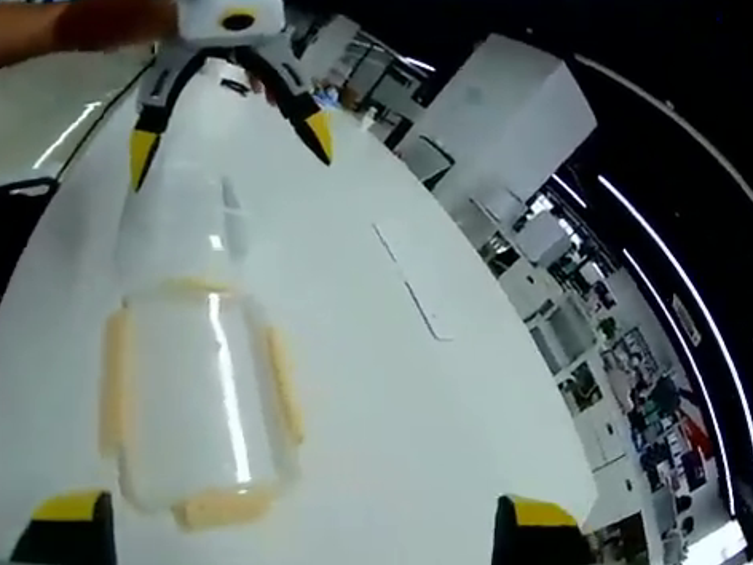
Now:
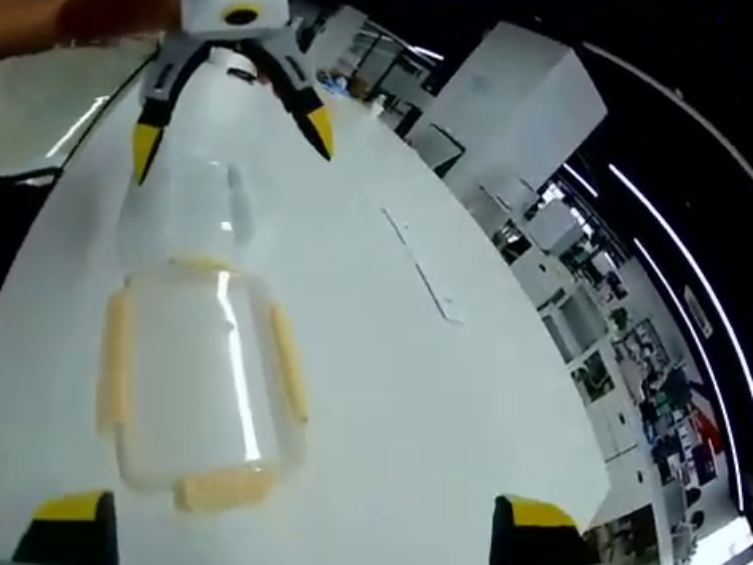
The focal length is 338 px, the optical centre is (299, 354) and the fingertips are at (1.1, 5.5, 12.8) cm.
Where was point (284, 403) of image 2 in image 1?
[280, 423]
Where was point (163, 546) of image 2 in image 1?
[164, 562]
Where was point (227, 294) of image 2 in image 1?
[218, 316]
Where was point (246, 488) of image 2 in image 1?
[244, 507]
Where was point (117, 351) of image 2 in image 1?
[115, 373]
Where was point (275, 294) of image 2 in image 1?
[270, 315]
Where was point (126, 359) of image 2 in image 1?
[125, 381]
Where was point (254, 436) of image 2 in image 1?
[247, 455]
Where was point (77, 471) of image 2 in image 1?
[76, 479]
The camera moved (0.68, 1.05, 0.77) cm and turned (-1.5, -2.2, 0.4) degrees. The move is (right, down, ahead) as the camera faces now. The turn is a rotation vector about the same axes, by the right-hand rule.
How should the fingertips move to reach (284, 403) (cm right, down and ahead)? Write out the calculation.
Same point in image 1: (280, 423)
Lens distortion: too large to triangulate
Estimated depth ≈ 27.8 cm
Right of the camera = (x - centre x) × depth / focal length = (284 - 299) × 27.8 / 338 = -1.2 cm
Down from the camera = (y - centre y) × depth / focal length = (403 - 354) × 27.8 / 338 = 4.0 cm
From the fingertips = (right, down, depth) - fingertips = (-1.2, 4.0, 27.8) - (1.1, 5.5, 12.8) = (-2.3, -1.5, 15.0) cm
Between the fingers? no
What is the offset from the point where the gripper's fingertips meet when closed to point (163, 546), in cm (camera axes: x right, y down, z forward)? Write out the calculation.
Same point in image 1: (164, 562)
Lens distortion: too large to triangulate
Estimated depth ≈ 17.8 cm
Right of the camera ≈ -8.7 cm
Down from the camera ≈ 12.4 cm
From the fingertips = (right, down, depth) - fingertips = (-8.7, 12.4, 17.8) - (1.1, 5.5, 12.8) = (-9.8, 6.9, 5.0) cm
Between the fingers? no
